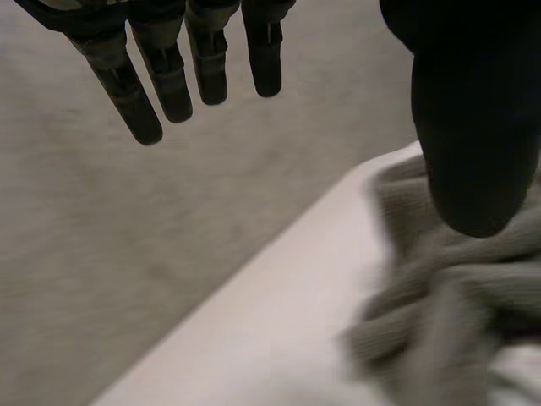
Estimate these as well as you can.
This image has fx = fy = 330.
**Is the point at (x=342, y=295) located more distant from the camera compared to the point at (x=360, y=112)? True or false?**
False.

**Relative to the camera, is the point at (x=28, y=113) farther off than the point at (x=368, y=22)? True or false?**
False.

